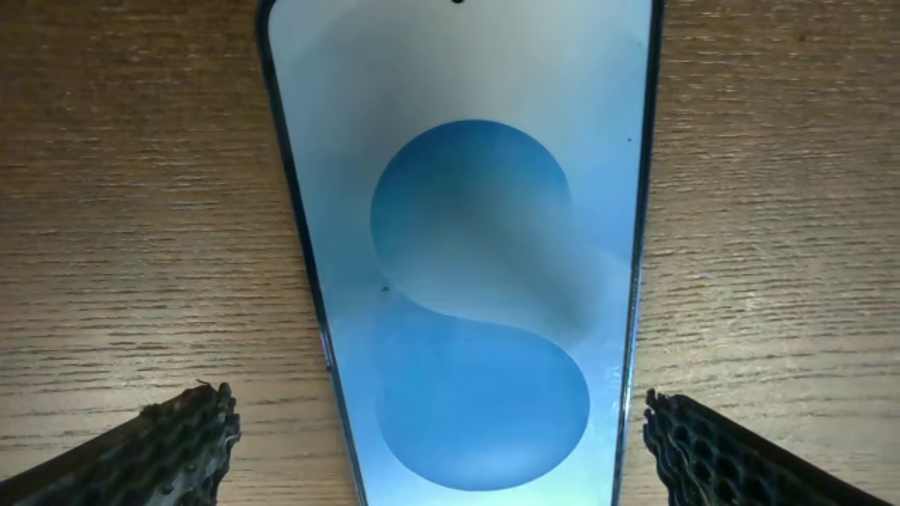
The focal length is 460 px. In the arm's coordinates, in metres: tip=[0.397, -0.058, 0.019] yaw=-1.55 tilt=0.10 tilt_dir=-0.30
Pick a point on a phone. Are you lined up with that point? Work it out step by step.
Phone: at (464, 106)
Going straight down, the gripper lands at: (444, 360)
Offset right in the image ~ 0.003 m
Offset up in the image ~ 0.061 m
Image right, in the arm's axes = (cos(yaw), sin(yaw)) = (cos(-1.55), sin(-1.55)) = (0.021, -1.000)
Image up, in the arm's axes = (-sin(yaw), cos(yaw)) = (1.000, 0.021)
Move = offset right * image right + offset up * image up = 0.003 * (0.021, -1.000) + 0.061 * (1.000, 0.021) = (0.061, -0.002) m
Target = tip + move = (0.397, -0.058) + (0.061, -0.002) = (0.458, -0.060) m
Length of the move = sqrt(0.061**2 + (-0.002)**2) = 0.061 m
Lined up (within 0.02 m)? 0.061 >= 0.02, so no
